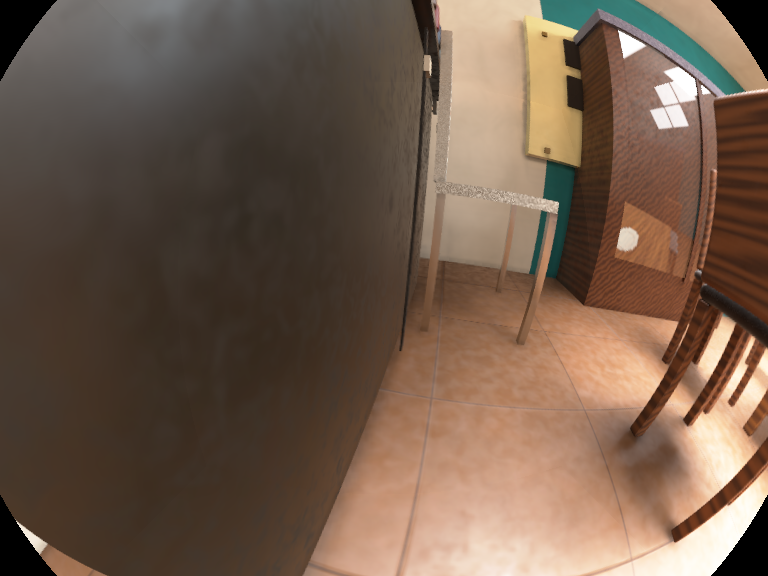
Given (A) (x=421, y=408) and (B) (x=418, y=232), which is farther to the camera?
(B) (x=418, y=232)

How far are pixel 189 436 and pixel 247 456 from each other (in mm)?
66

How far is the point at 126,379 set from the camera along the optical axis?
0.063 metres

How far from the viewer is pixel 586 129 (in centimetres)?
121.6

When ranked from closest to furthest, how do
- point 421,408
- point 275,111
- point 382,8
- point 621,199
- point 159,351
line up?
point 159,351, point 275,111, point 382,8, point 421,408, point 621,199

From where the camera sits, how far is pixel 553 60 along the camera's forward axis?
1.118m

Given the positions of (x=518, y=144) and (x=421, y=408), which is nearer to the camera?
(x=421, y=408)

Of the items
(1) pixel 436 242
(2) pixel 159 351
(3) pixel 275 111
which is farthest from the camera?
(1) pixel 436 242

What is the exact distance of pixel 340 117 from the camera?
21.4 centimetres

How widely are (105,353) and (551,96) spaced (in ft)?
7.378

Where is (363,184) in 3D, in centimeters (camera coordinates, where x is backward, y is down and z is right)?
(-31.9, -13.3, -2.6)

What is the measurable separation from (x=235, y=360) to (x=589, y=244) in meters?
1.863

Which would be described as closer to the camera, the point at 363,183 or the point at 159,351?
the point at 159,351

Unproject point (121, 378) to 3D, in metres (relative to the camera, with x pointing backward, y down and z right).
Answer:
(-0.060, 0.035, -0.101)

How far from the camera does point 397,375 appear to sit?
761 mm

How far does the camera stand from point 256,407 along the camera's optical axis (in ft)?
0.513

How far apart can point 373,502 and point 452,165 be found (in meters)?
1.928

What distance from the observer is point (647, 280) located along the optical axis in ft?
3.728

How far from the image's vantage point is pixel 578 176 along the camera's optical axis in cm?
143.0

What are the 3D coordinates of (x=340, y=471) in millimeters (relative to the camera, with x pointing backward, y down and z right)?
(-397, 337, -80)

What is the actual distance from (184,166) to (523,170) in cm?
204.0

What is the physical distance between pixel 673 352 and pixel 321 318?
154.5cm

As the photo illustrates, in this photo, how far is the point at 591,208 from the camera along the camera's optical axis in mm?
1280
